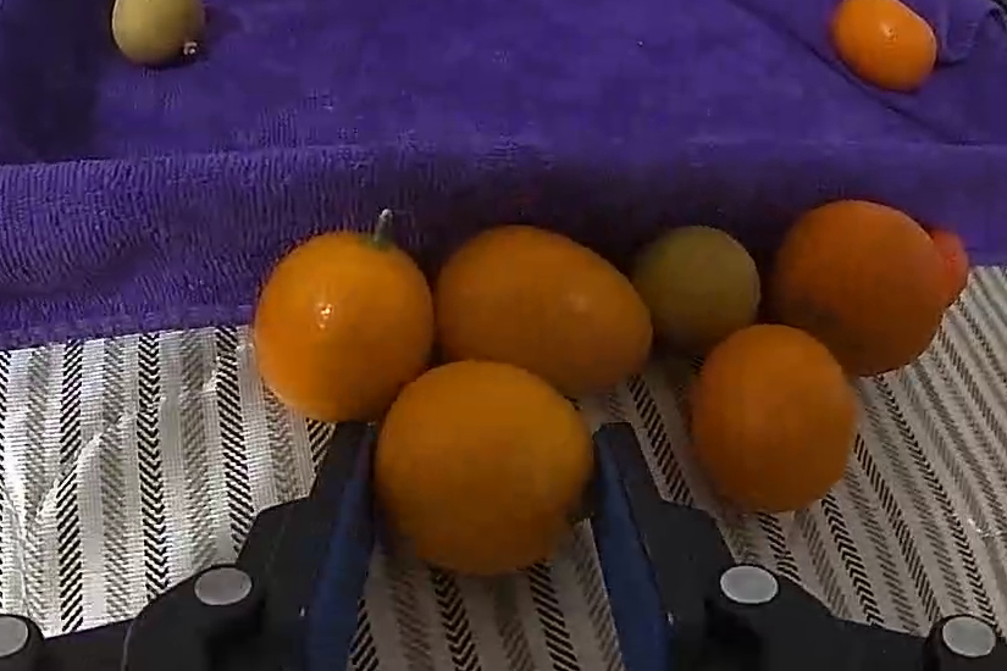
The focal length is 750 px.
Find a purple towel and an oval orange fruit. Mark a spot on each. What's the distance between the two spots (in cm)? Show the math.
Purple towel: pixel (470, 20), depth ≈ 21.3 cm
Oval orange fruit: pixel (342, 333), depth ≈ 11.4 cm
Gap in the image plane ≈ 8.3 cm
Depth gap = 21.3 - 11.4 = 9.9 cm
Total distance = √(gap in the image plane² + depth gap²) = √(8.3² + 9.9²) = 12.9 cm
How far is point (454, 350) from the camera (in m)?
0.123
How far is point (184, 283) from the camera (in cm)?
12.7
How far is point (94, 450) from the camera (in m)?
0.118
